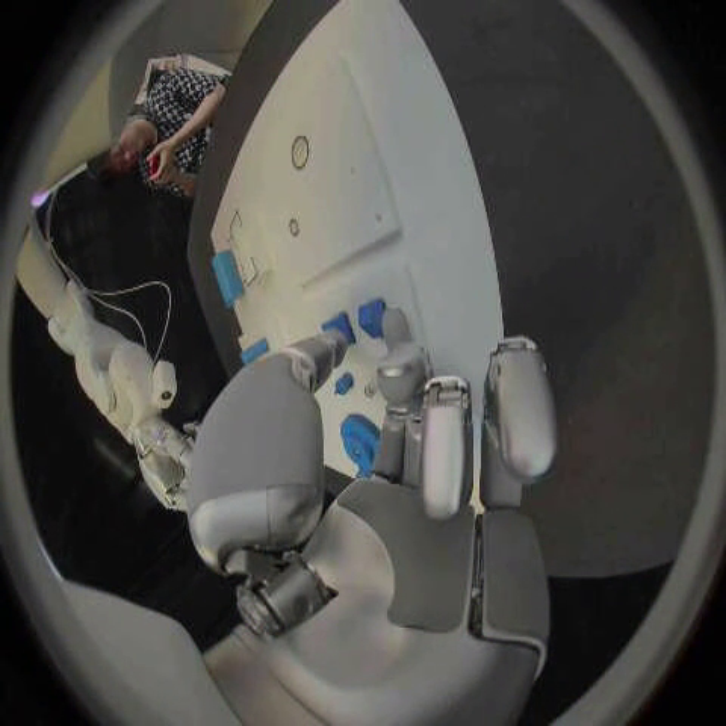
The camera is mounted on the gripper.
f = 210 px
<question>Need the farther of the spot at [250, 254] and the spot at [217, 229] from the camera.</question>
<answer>spot at [217, 229]</answer>
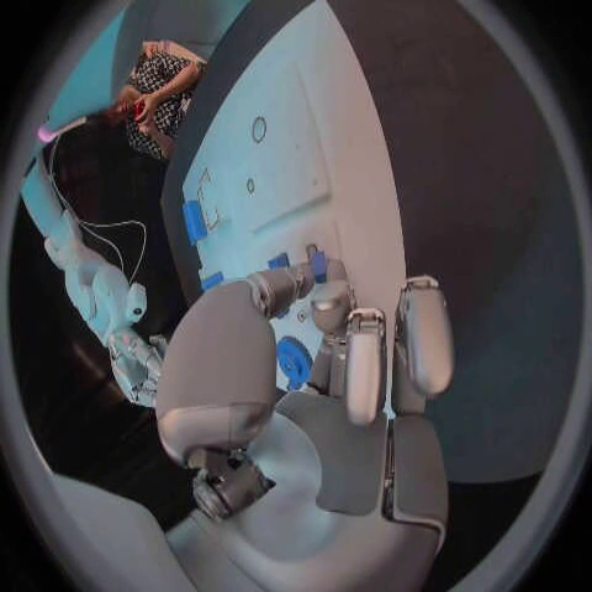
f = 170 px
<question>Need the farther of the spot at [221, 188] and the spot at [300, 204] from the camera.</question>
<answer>spot at [221, 188]</answer>
